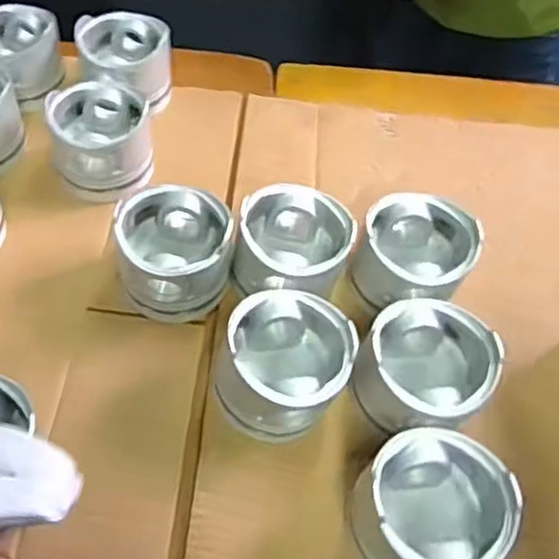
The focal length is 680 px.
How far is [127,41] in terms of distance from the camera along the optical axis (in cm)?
78.5

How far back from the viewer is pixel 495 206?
2.547 ft

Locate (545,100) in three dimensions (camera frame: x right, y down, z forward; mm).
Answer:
(328, -223, 858)

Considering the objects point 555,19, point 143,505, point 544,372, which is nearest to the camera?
point 143,505

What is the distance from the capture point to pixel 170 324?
0.638 meters

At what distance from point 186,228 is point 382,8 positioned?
836 mm

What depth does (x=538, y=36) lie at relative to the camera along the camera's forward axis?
105.4 cm

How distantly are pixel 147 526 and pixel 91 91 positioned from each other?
437 mm

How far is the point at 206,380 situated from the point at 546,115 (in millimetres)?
540

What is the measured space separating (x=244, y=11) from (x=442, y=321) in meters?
1.076

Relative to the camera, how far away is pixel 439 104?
84.5 centimetres

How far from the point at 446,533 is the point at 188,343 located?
10.35 inches

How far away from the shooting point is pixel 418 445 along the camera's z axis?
21.14 inches

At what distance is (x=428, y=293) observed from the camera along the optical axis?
0.629 metres

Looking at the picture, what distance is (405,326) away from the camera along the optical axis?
585mm

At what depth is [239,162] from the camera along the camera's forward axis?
75.5 centimetres

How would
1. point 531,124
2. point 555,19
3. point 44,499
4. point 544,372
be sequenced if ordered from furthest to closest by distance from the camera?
1. point 555,19
2. point 531,124
3. point 544,372
4. point 44,499

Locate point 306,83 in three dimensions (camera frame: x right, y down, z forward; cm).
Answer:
(3.4, -25.0, 85.4)

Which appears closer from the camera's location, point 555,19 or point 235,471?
point 235,471

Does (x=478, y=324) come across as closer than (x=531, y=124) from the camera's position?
Yes

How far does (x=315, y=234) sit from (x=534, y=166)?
0.312m

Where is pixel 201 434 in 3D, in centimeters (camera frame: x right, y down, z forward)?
(-6.6, 13.0, 58.0)

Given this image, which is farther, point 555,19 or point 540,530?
point 555,19
